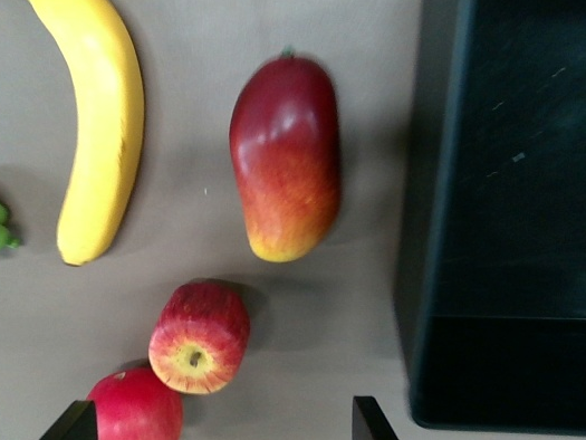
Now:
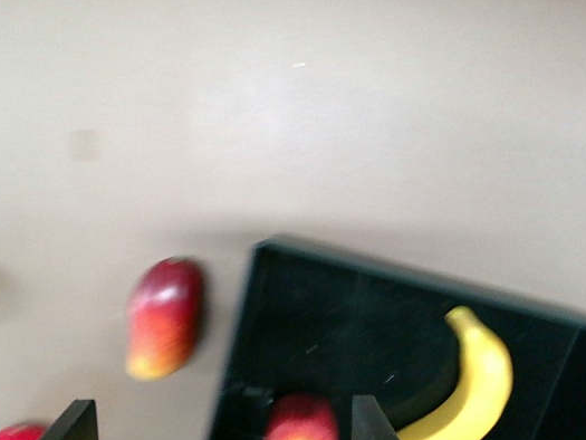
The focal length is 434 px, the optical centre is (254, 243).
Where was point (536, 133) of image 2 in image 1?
out of view
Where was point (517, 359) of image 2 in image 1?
out of view
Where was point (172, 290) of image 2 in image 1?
[292, 109]
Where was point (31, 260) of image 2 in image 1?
[59, 146]
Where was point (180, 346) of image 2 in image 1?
[321, 199]
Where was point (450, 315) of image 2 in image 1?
out of view
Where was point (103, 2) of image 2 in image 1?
out of view
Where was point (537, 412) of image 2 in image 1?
out of view
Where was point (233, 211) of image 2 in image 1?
out of view
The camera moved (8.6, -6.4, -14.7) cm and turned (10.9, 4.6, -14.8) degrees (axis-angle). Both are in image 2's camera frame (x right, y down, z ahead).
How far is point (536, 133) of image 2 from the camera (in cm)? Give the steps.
Match in image 1: out of view, so can't triangulate
Estimated depth ≈ 37.4 cm
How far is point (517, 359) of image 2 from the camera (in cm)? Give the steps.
Match in image 1: out of view, so can't triangulate
Estimated depth ≈ 41.3 cm
